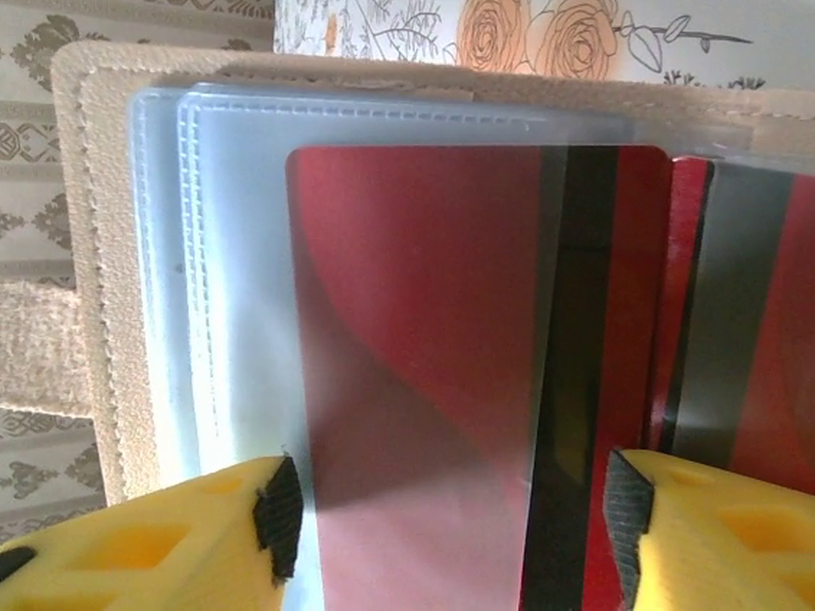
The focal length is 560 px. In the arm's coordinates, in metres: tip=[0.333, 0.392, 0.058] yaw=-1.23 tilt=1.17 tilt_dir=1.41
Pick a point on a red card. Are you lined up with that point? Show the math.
Red card: at (416, 352)
Where the gripper would land if lowered vertically: (456, 479)
Offset right in the picture ≈ 0.008 m (as if seen from straight overhead; perspective puts the point's pixel left of the landing spot)
Offset up in the picture ≈ 0.023 m
Picture right, in the arm's axes = (cos(yaw), sin(yaw)) = (cos(-1.23), sin(-1.23)) = (0.334, -0.942)
Picture up, in the arm's axes = (-sin(yaw), cos(yaw)) = (0.942, 0.334)
Move = offset right × picture right + offset up × picture up = 0.008 × (0.334, -0.942) + 0.023 × (0.942, 0.334) = (0.024, 0.000) m
New position = tip + move = (0.333, 0.392) + (0.024, 0.000) = (0.357, 0.392) m
Length of the move = √(0.024² + 0.000²) = 0.024 m
Lined up (within 0.02 m)? 0.024 ≥ 0.02, so no
